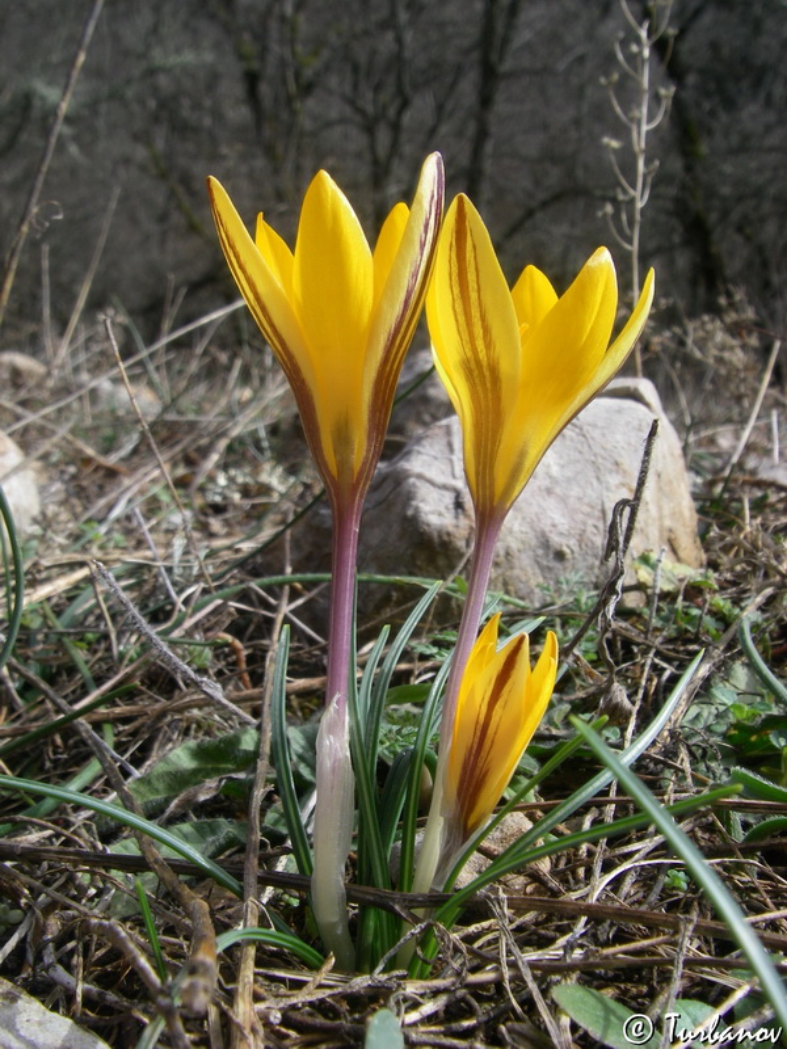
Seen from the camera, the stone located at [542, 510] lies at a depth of 28.3cm.
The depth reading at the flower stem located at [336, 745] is 16.0cm.
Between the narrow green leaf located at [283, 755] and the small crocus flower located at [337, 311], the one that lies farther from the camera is the narrow green leaf.
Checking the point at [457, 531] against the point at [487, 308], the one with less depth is the point at [487, 308].
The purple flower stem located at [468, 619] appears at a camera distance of 16.3cm.
